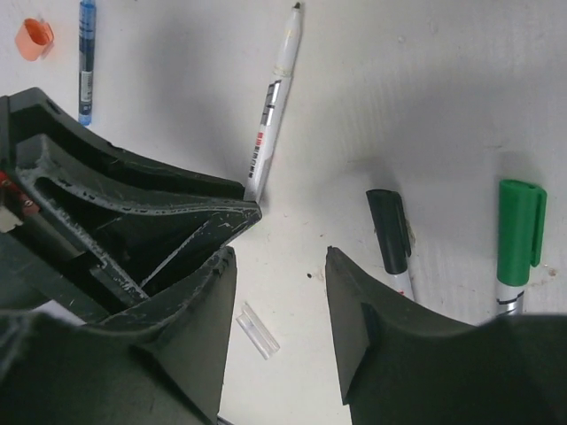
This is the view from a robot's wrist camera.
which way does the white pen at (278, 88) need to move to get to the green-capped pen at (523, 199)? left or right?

right

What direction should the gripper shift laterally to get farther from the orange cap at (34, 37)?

right

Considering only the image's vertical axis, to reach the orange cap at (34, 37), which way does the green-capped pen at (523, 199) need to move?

up

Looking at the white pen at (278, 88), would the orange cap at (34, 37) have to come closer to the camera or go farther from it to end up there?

closer

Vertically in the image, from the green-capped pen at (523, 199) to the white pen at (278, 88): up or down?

up

